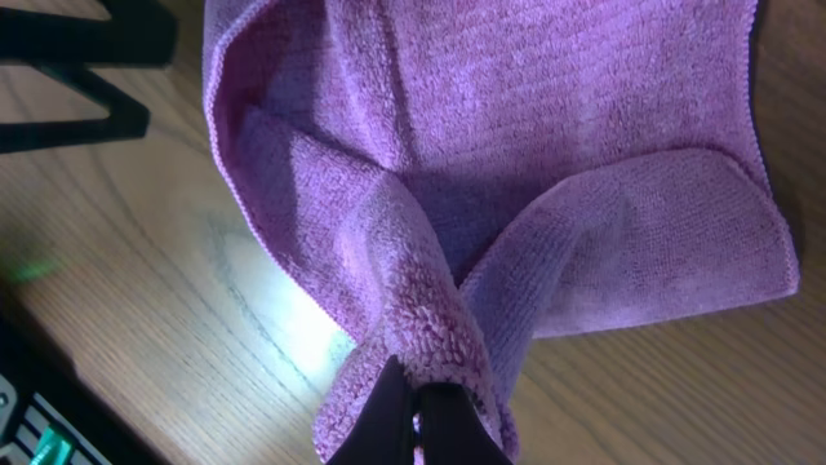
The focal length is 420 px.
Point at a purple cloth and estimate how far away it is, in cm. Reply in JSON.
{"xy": [488, 154], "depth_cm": 18.3}
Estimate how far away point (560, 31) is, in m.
0.167
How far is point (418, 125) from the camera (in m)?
0.188
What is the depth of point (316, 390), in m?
0.240
